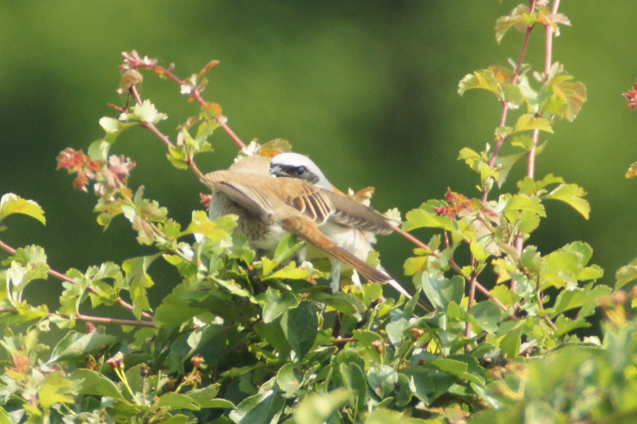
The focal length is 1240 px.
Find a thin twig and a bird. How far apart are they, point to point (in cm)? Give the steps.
Thin twig: pixel (451, 262), depth ~ 60.0 cm
Bird: pixel (290, 212), depth ~ 69.3 cm
Difference across the image ~ 8.1 cm
Depth difference = 69.3 - 60.0 = 9.3 cm
Distance = sqrt(difference across the image**2 + depth difference**2) = sqrt(8.1**2 + 9.3**2) = 12.3 cm
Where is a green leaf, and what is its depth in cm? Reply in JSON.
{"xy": [79, 345], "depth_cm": 58.8}
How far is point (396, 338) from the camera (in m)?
0.550
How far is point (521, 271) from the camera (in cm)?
58.2
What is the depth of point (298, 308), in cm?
56.6
